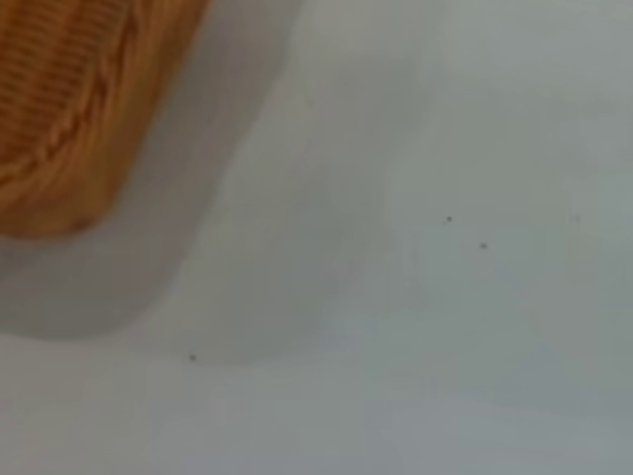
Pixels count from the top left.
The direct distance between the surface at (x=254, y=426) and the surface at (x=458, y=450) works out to 3 in.
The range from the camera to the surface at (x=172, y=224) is 19 in.
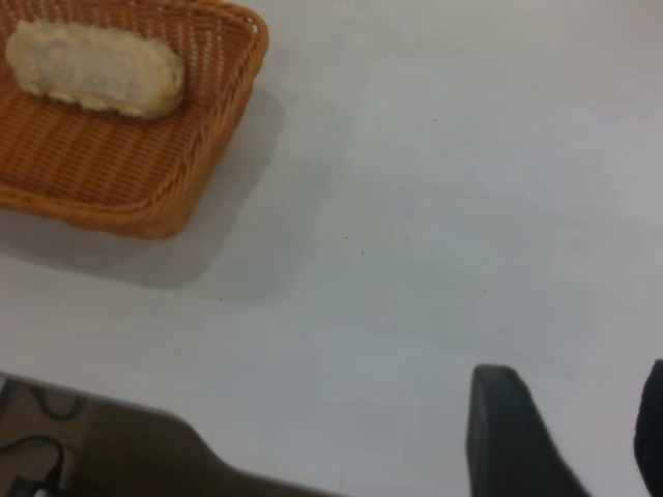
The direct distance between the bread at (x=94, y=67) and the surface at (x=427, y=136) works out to 11 in.
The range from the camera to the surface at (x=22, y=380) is 17 in.
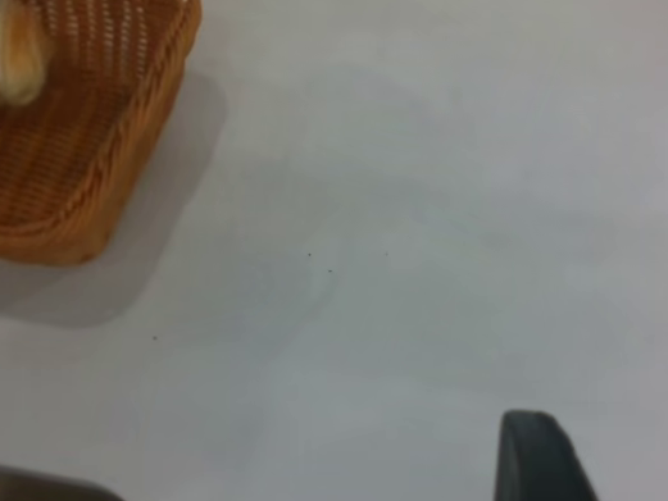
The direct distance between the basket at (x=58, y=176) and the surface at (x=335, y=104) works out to 7 in.
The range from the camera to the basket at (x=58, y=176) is 19 in.
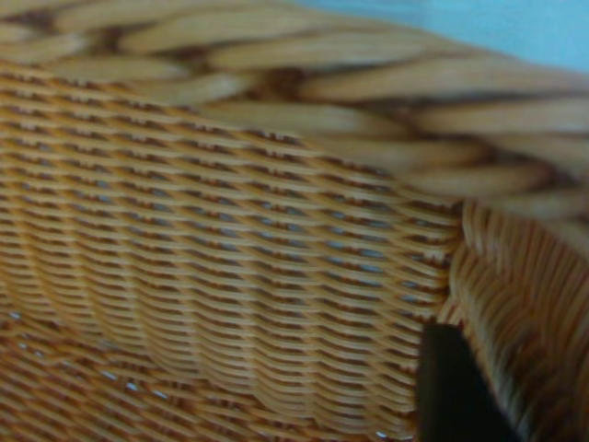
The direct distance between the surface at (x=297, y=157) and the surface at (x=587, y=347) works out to 4 in.
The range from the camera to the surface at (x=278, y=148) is 6 in.
